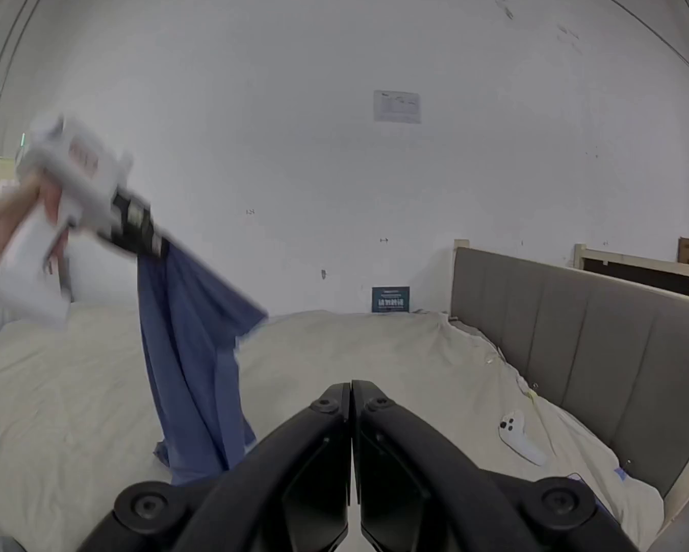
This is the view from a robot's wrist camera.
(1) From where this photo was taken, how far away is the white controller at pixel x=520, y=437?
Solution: 40.9 cm.
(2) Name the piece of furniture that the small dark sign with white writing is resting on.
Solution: The bed
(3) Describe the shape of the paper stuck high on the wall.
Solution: The paper is rectangular.
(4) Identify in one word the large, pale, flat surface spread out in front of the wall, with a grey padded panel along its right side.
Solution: Bed
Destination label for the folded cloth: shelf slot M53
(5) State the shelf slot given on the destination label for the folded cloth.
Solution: The folded cloth should go to shelf slot M53.
